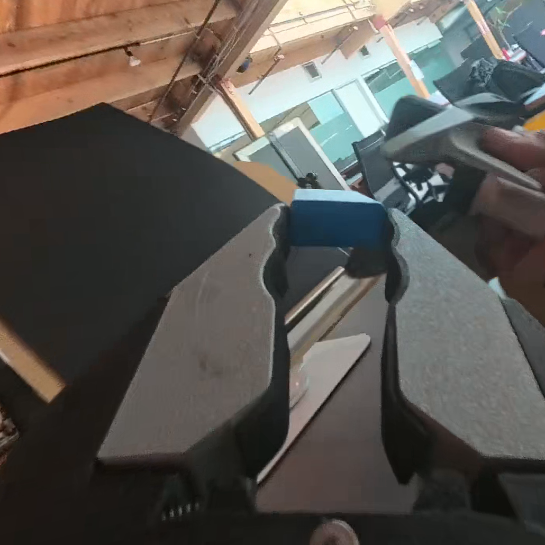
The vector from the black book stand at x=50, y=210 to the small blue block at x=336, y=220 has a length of 419 mm.
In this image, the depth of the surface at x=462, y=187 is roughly 248 mm.
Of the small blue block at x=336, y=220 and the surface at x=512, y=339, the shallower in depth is the surface at x=512, y=339.
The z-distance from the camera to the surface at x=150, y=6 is 4743 mm.
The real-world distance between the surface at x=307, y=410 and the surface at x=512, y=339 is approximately 390 mm.
